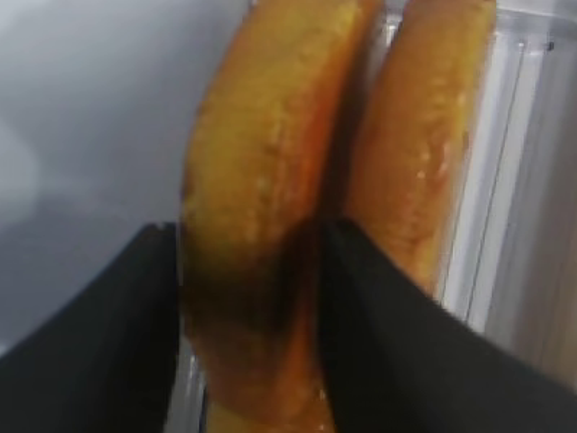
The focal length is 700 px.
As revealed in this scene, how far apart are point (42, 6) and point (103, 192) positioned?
0.171ft

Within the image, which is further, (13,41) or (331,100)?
(13,41)

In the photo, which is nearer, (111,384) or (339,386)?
(111,384)

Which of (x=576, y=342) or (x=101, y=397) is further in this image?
(x=576, y=342)

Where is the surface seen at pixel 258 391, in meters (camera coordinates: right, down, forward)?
(-0.005, 0.031, 0.129)

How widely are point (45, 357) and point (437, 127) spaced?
0.249 feet

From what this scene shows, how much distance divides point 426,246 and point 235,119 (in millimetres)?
42

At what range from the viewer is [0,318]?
0.194m

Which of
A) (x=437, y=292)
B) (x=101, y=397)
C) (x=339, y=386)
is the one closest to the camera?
(x=101, y=397)

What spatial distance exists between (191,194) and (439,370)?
0.052 m

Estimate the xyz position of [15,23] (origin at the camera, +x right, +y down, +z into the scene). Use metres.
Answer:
(-0.069, -0.048, 0.171)

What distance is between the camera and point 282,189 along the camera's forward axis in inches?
4.34

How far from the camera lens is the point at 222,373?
0.127 meters

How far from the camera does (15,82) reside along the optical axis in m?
0.175

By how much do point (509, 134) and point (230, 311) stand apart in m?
0.147

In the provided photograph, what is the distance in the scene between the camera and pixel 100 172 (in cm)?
19.1

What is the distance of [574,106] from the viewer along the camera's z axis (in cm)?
23.8

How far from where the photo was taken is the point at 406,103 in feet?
0.408

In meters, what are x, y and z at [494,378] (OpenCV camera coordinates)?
(0.020, 0.016, 0.075)

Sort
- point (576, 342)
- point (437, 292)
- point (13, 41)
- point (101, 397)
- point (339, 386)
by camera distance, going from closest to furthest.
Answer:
1. point (101, 397)
2. point (339, 386)
3. point (13, 41)
4. point (437, 292)
5. point (576, 342)

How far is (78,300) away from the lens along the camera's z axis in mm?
91

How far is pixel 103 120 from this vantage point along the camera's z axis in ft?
0.611

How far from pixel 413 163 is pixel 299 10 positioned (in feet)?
0.113
